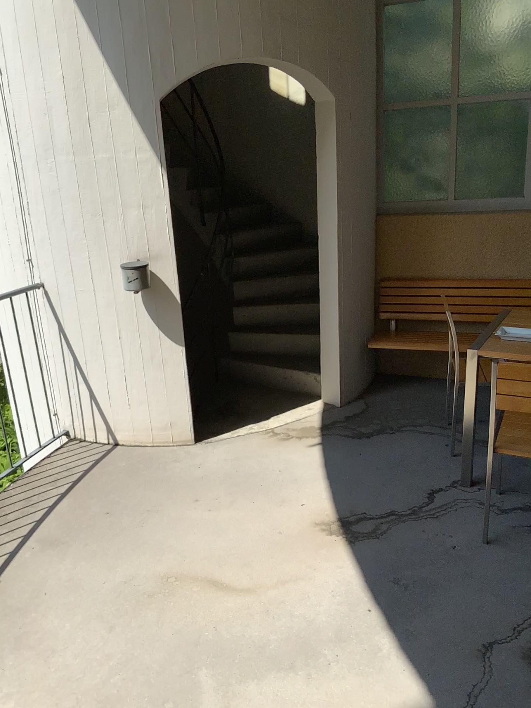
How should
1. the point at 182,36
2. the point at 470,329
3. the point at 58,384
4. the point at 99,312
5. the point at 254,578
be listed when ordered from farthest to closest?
the point at 470,329 → the point at 58,384 → the point at 99,312 → the point at 182,36 → the point at 254,578

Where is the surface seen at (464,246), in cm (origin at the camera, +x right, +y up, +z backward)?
(145, 73, -427)

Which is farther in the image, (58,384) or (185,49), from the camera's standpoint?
(58,384)

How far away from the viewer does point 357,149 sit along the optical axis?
3910 mm

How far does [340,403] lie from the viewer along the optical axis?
411cm

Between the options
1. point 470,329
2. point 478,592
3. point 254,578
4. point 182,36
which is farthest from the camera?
point 470,329

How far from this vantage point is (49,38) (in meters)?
3.09

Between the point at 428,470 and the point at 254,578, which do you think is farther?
the point at 428,470

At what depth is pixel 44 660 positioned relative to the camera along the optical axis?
2.06m

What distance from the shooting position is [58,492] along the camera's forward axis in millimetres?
3115

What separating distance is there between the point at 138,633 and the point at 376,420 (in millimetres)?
2149

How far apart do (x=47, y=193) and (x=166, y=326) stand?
3.31 feet

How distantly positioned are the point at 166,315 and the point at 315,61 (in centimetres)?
171

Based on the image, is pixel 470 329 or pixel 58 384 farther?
pixel 470 329

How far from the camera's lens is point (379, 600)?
2262 millimetres

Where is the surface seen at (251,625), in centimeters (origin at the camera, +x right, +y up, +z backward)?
(-5, -103, -217)

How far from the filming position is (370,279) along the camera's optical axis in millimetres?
4445

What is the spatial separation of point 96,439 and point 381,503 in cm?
187

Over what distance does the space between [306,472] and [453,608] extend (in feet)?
3.90

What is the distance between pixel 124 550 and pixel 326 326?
6.53 ft

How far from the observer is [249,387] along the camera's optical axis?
4.54 m

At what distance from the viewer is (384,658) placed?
6.52ft

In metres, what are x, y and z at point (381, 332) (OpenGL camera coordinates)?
(0.92, 0.11, -4.64)
